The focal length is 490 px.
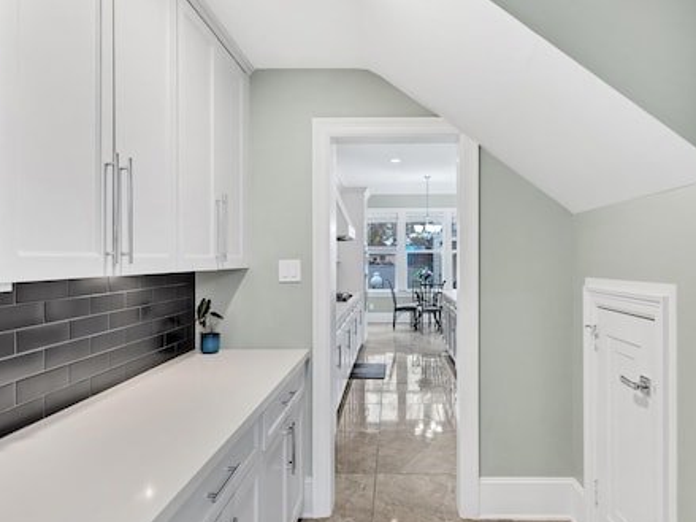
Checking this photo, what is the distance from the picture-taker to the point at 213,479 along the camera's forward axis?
1.27 meters

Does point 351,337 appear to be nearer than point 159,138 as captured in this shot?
No

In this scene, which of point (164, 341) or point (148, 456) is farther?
point (164, 341)

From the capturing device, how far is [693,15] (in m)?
1.32

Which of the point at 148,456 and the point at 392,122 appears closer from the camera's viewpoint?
the point at 148,456

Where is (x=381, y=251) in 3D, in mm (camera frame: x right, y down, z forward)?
(700, -195, 9826)

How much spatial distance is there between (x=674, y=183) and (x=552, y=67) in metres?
0.55

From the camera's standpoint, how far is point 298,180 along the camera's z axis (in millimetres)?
2574

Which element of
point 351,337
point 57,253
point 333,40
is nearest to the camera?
point 57,253

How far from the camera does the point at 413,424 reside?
153 inches

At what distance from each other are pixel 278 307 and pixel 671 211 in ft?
5.97

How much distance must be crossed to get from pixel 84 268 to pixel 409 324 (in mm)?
8451

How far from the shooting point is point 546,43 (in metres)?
1.37

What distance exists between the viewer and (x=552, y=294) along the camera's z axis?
2.43 meters

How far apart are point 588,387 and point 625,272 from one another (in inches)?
26.0

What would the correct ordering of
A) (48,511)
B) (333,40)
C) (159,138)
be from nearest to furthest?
(48,511), (159,138), (333,40)

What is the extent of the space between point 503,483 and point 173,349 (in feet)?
5.85

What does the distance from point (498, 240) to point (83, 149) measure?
1.87m

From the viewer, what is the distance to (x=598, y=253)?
211 centimetres

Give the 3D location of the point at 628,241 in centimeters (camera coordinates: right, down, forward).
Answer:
(109, -7, 182)

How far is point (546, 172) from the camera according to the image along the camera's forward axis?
7.03 ft

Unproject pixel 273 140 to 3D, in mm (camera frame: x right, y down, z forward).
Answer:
(-384, -635, 2588)

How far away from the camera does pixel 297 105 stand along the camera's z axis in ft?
8.45
